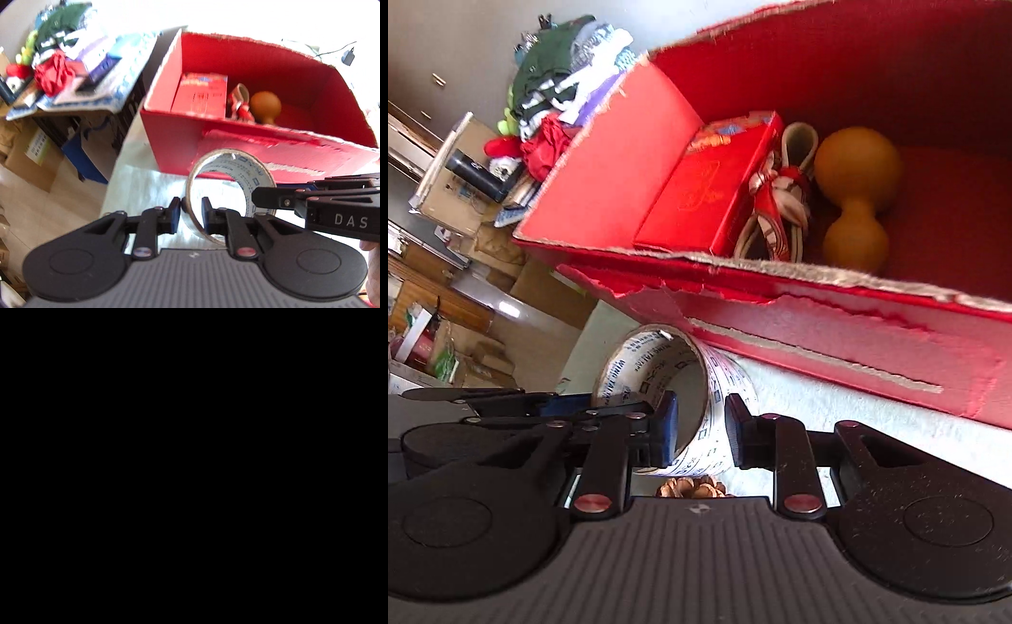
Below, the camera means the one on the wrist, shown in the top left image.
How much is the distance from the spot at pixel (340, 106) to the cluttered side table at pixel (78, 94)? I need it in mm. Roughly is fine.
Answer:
approximately 579 millimeters
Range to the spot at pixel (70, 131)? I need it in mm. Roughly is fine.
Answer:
approximately 738 millimeters
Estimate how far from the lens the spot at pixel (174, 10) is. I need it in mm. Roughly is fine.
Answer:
approximately 512 millimeters
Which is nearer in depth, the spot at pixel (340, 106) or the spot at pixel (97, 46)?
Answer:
the spot at pixel (340, 106)
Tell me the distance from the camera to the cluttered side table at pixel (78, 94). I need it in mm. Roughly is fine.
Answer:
approximately 365 millimeters
